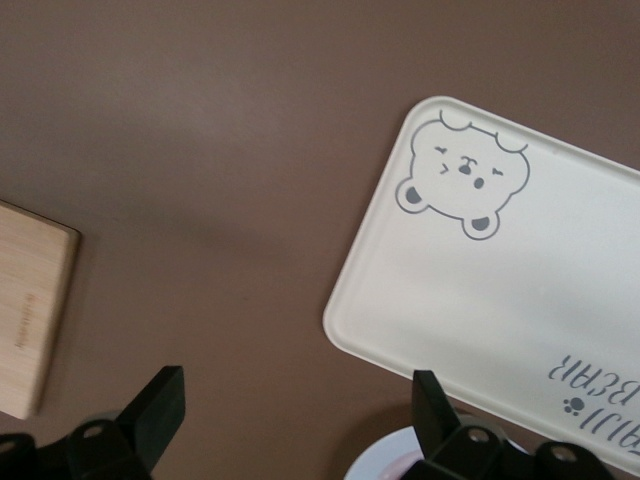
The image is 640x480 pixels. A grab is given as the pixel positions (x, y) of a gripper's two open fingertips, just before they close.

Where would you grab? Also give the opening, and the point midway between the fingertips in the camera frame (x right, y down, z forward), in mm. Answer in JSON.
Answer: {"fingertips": [[374, 163], [400, 177]], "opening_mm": 29, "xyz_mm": [62, -72, 377]}

